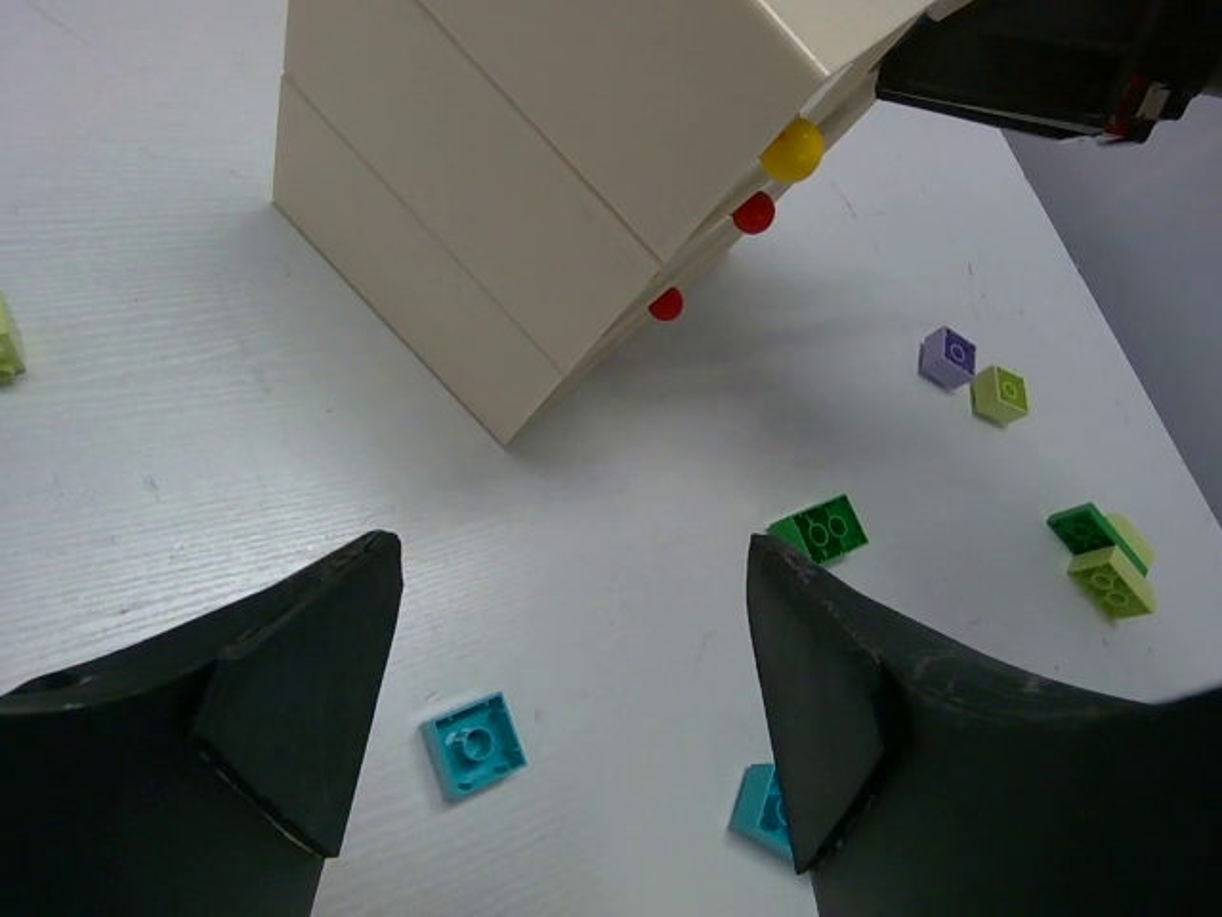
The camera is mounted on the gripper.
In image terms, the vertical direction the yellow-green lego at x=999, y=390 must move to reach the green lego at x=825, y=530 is down.
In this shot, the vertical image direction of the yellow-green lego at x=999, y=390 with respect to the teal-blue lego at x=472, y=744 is up.
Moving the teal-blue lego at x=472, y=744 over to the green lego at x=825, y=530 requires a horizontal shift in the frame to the right.
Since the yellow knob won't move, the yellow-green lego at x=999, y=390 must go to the left in the image to meet it.
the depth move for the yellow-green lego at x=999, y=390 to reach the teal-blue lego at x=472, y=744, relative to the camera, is closer
